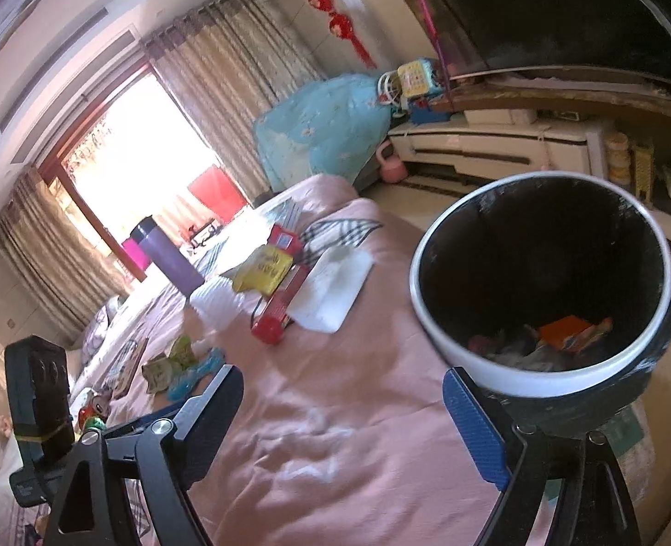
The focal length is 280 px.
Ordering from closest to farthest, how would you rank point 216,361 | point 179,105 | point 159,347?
point 216,361, point 159,347, point 179,105

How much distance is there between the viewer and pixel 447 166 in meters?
1.271

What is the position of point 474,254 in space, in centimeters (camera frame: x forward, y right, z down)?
(24.0, 12.8, -1.8)

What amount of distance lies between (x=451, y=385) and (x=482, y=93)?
115.0 cm

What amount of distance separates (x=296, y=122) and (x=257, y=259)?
5.654ft

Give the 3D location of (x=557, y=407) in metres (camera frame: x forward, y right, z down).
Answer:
(0.100, 0.114, 0.067)

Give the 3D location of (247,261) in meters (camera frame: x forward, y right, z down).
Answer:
(0.303, -0.096, -0.013)

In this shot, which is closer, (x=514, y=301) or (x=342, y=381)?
(x=342, y=381)

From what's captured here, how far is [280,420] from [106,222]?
400.3 cm

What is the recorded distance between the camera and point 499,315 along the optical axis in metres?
0.251

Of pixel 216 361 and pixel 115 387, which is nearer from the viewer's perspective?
pixel 216 361

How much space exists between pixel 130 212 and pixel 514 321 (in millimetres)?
3995

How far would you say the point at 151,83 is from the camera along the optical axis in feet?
6.779

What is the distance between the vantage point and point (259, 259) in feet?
0.980

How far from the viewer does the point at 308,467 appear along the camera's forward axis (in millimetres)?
149

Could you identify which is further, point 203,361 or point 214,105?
point 214,105

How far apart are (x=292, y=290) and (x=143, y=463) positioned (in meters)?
0.240

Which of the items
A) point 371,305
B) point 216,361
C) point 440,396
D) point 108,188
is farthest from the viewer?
point 108,188

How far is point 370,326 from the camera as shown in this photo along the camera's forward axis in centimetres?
21.0

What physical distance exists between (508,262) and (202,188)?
3751 mm

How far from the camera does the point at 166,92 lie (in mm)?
1725

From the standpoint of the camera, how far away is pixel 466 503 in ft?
0.291

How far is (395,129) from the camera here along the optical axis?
1.445 m
